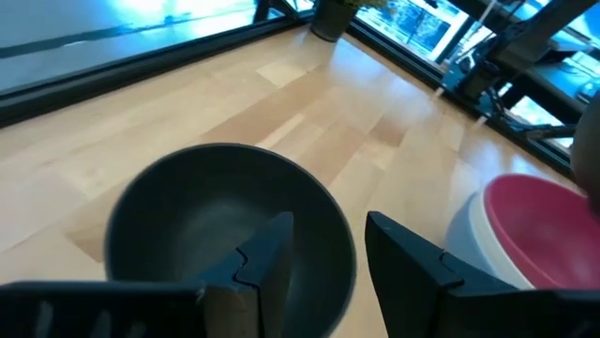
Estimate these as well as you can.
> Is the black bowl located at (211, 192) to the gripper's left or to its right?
left
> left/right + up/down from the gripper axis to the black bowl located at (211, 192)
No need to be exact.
left: 8 cm / down: 4 cm
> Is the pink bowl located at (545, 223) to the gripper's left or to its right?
right
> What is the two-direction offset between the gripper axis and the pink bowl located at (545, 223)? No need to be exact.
right: 26 cm / down: 11 cm
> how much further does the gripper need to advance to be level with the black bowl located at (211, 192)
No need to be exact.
12 cm
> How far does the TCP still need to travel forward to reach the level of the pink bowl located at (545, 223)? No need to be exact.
20 cm
